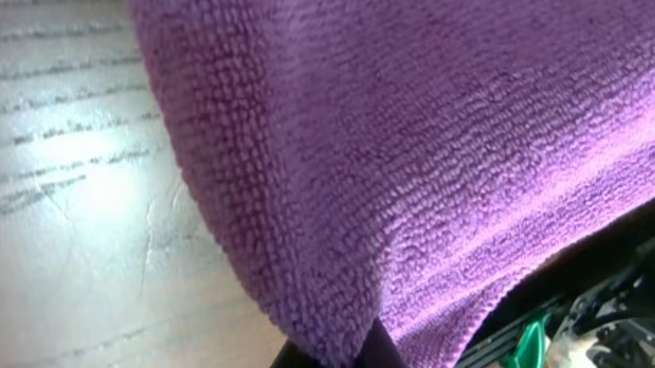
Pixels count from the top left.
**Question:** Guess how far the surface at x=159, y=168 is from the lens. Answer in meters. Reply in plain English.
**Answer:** Along the camera's viewing axis, the surface at x=159, y=168 is 0.138m out.

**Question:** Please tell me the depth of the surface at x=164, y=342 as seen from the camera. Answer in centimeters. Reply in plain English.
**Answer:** The surface at x=164, y=342 appears at a camera distance of 18.7cm.

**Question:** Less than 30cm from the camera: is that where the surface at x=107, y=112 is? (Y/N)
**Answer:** Y.

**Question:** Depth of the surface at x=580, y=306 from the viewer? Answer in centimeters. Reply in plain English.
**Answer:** Along the camera's viewing axis, the surface at x=580, y=306 is 36.2cm out.

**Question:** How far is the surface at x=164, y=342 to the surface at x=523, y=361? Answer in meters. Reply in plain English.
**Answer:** The direct distance between the surface at x=164, y=342 and the surface at x=523, y=361 works out to 0.298m.

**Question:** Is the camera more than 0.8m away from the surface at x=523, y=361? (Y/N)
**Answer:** N.

